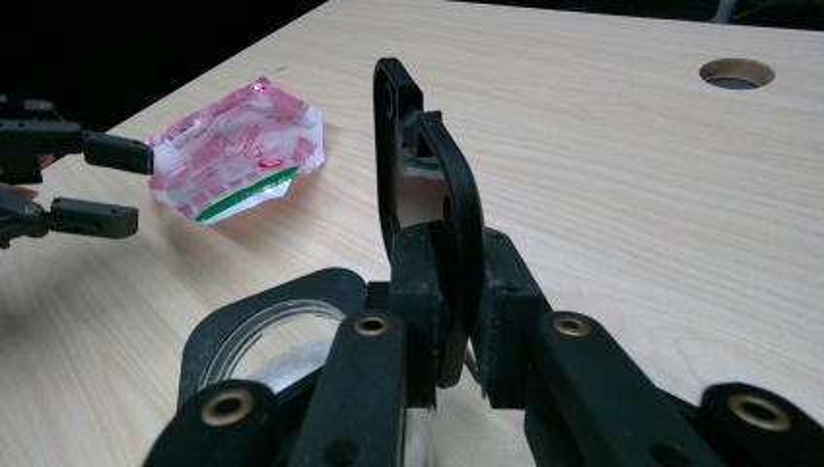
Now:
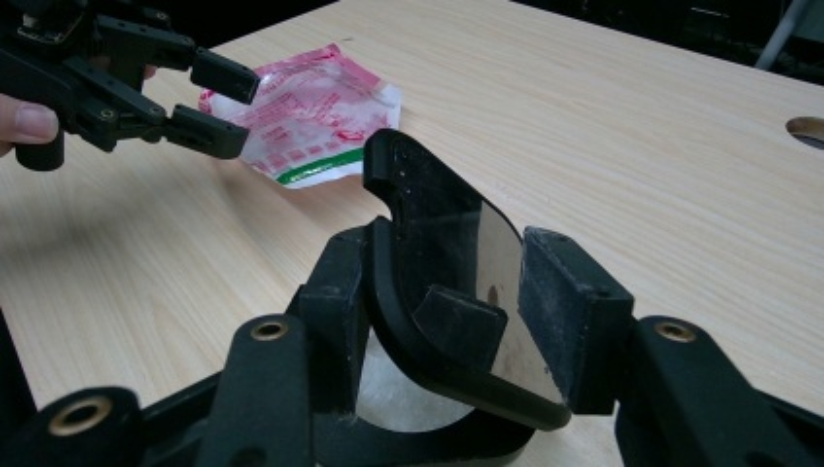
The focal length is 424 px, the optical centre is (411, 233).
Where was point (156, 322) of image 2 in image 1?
[104, 372]
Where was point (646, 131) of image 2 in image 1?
[563, 103]
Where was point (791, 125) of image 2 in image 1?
[707, 70]
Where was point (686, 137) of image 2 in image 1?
[602, 101]
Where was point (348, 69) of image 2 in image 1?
[278, 97]
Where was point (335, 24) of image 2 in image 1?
[269, 55]
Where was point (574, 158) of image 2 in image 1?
[492, 143]
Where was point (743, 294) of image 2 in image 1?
[653, 248]
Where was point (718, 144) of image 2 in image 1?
[633, 103]
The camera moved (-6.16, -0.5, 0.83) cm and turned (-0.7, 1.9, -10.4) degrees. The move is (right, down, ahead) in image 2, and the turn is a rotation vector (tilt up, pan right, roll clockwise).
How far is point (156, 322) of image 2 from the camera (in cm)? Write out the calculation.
In image 1: (104, 372)
Lens distortion: small
Without the rotation = (104, 372) rotated by (0.7, -1.9, 10.4) degrees = (63, 310)
Shift in x = 63 - 156 = -93 px
Pixels from centre = 63 - 411 = -348 px
Depth = (focal length * move right - pixels from centre * move ahead) / shift = (424 * (-6.16) - (-348) * 0.83) / (-93) = (-2611.84 - (-288.84)) / (-93) = -2323 / (-93) = 25.0 cm
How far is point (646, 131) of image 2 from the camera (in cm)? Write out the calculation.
In image 1: (563, 103)
Lens distortion: small
Without the rotation = (563, 103) rotated by (0.7, -1.9, 10.4) degrees = (569, 127)
Shift in x = 569 - 646 = -77 px
Pixels from centre = 569 - 411 = 158 px
Depth = (focal length * move right - pixels from centre * move ahead) / shift = (424 * (-6.16) - 158 * 0.83) / (-77) = (-2611.84 - 131.14) / (-77) = -2742.98 / (-77) = 35.6 cm
